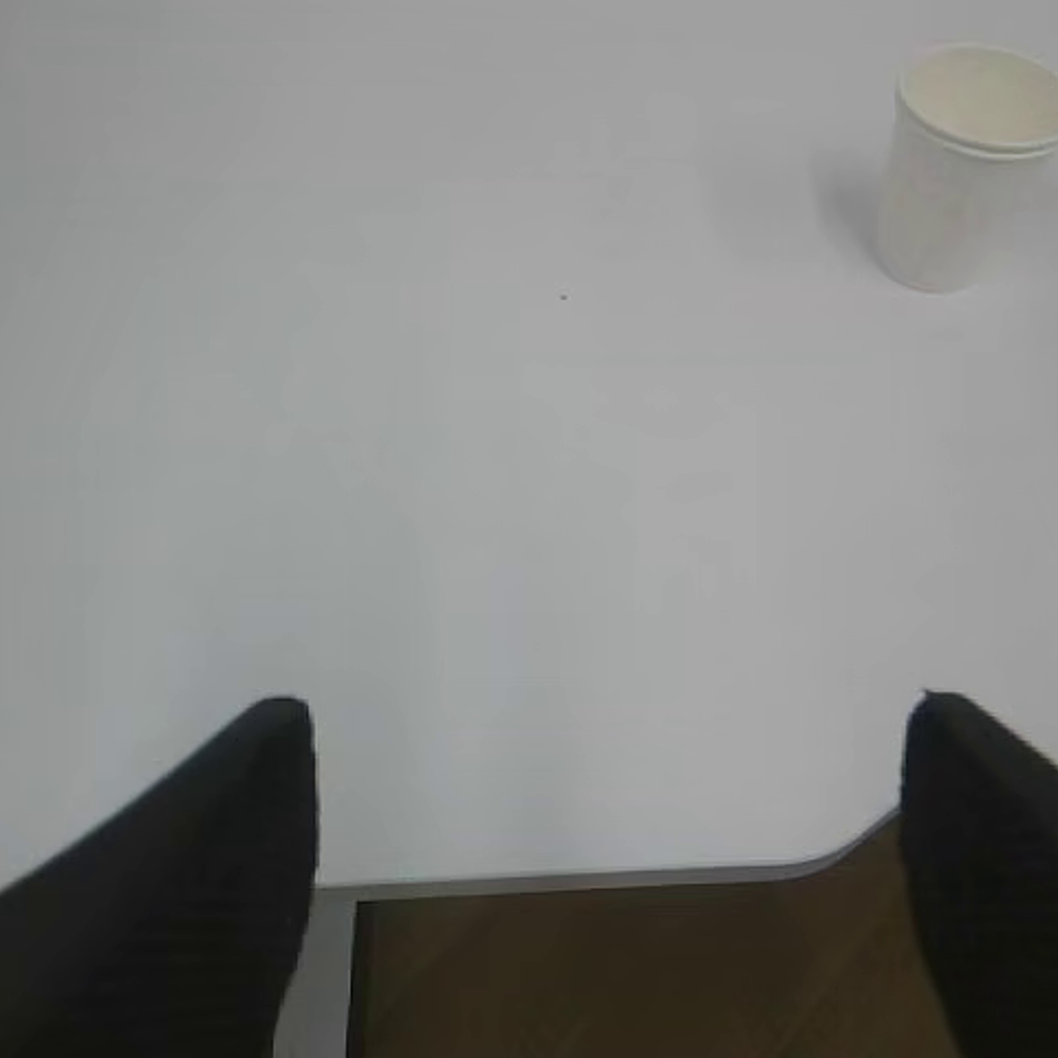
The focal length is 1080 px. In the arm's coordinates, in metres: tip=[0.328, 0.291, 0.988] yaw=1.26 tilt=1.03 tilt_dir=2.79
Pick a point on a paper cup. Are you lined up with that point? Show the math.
Paper cup: at (979, 111)
Spot straight below the gripper: below the image
Error right in the image: about 0.174 m
Error up in the image: about 0.376 m
Image right, in the arm's axes = (cos(yaw), sin(yaw)) = (cos(1.26), sin(1.26)) = (0.306, 0.952)
Image up, in the arm's axes = (-sin(yaw), cos(yaw)) = (-0.952, 0.306)
Move = error right * image right + error up * image up = 0.174 * (0.306, 0.952) + 0.376 * (-0.952, 0.306) = (-0.305, 0.281) m
Target = tip + move = (0.328, 0.291) + (-0.305, 0.281) = (0.023, 0.572) m
Length of the move = sqrt((-0.305)^2 + 0.281^2) = 0.415 m
Lined up (within 0.02 m)? 0.415 >= 0.02, so no
